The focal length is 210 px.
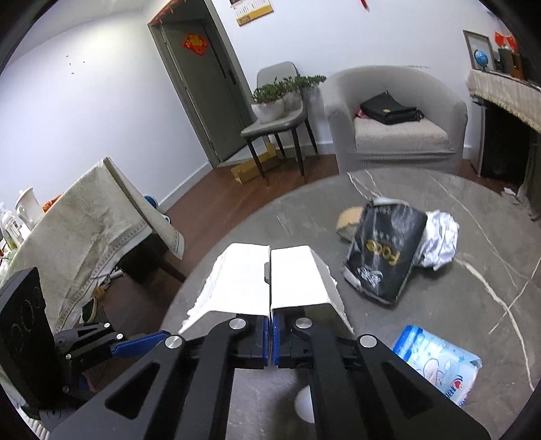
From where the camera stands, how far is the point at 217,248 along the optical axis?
26.3 cm

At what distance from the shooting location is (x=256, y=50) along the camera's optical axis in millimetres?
1171

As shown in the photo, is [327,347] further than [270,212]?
No

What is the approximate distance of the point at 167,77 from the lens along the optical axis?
5.191 feet

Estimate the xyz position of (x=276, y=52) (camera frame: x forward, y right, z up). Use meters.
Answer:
(1.131, 0.048, 1.305)

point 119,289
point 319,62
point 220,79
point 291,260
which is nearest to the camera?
point 291,260

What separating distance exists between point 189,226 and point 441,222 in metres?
1.514

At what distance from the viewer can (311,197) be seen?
0.918 feet

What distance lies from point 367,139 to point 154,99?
1979 millimetres

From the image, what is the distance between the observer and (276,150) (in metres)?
1.698

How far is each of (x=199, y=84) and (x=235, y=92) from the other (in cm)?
59.1

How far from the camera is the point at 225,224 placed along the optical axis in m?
1.302

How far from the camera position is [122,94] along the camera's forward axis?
4.093 ft

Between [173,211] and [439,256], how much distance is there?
1.982 meters

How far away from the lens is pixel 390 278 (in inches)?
5.07

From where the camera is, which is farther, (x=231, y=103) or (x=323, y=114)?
(x=231, y=103)

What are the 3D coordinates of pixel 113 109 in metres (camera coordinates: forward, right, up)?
(1.223, -1.400, 1.063)

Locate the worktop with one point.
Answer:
(473, 288)
